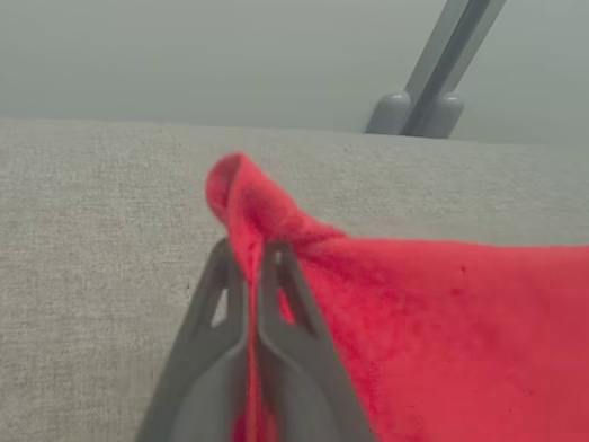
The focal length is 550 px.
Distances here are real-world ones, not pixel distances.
Between the spot at pixel column 106, row 357 and the spot at pixel column 252, row 95, the distance is 448 millimeters.
From where the picture was taken, the spot at pixel column 240, row 35 is about 517 millimeters away.
In camera coordinates, the spot at pixel column 580, row 107 has a depth of 739 millimeters.
